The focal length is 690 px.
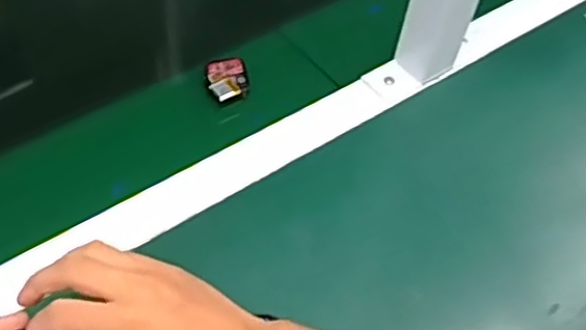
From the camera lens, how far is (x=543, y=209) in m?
0.560

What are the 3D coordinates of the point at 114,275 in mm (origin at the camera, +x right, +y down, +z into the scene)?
(-105, 64, 400)

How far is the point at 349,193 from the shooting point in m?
0.588

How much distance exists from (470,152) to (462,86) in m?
0.059

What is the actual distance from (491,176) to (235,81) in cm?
22.6

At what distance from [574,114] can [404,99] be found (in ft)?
0.472

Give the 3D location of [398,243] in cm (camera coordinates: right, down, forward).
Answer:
(8.3, 6.3, 58.0)

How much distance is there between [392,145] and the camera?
0.582 meters

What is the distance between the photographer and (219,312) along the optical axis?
1.348 feet

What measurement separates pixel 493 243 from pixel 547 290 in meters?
0.050

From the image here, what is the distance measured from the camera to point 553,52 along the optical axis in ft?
2.120

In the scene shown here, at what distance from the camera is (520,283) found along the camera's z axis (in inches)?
21.56

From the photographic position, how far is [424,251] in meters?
0.575

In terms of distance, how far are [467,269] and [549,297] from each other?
0.061 m

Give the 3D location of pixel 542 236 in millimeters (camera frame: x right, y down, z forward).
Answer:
(187, 53, 553)

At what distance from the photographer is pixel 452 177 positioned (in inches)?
22.52

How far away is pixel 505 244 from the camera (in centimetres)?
55.6
